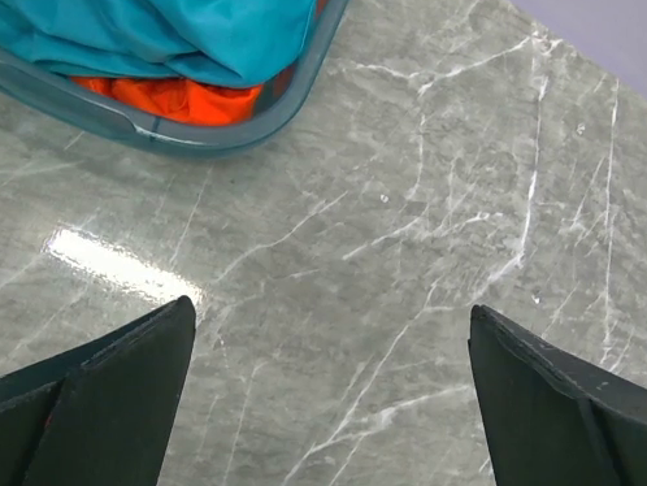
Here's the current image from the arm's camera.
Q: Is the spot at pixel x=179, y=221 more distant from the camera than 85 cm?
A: no
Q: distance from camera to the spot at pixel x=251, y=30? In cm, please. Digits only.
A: 31.6
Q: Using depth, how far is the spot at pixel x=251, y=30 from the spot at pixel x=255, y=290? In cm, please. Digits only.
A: 18.1
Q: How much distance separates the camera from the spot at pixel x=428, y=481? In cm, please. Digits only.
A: 40.0
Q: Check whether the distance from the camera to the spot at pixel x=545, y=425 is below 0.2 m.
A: yes
